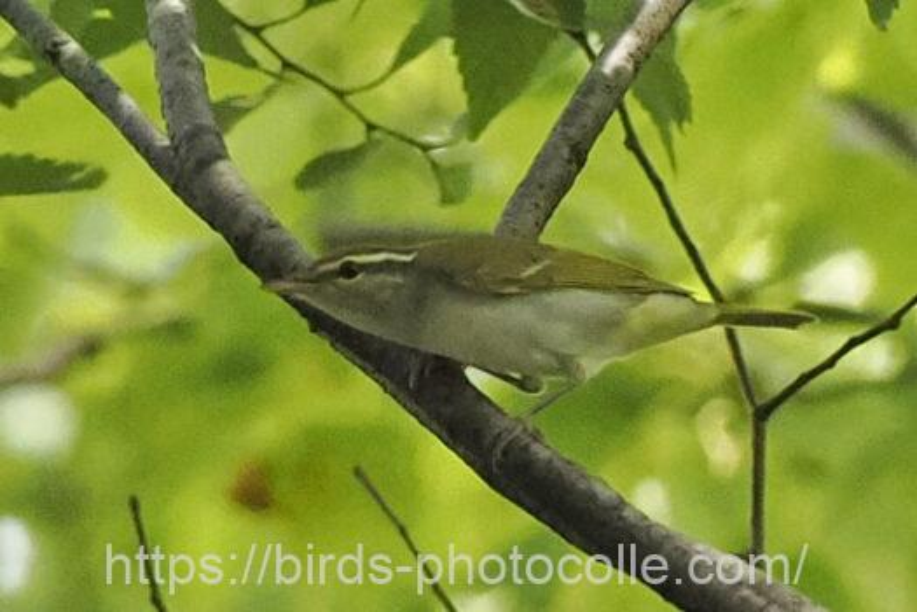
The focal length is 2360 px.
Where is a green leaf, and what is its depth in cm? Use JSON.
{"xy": [664, 91], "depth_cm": 53.3}
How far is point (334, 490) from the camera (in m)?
0.644
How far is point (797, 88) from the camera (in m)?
0.609
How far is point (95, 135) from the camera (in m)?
0.657
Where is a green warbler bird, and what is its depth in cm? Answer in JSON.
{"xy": [512, 303], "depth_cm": 52.2}
